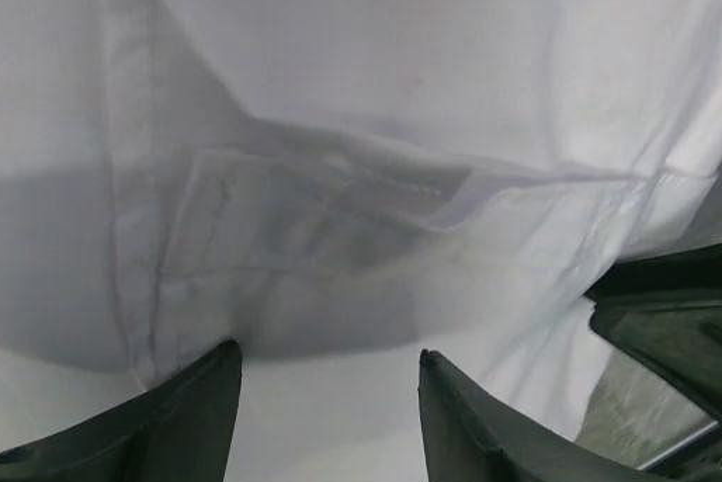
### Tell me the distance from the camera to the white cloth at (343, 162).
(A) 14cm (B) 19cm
A

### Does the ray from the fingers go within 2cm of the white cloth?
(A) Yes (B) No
B

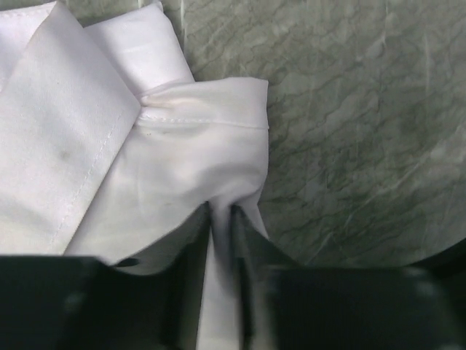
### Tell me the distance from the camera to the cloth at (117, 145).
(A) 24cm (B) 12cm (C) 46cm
B

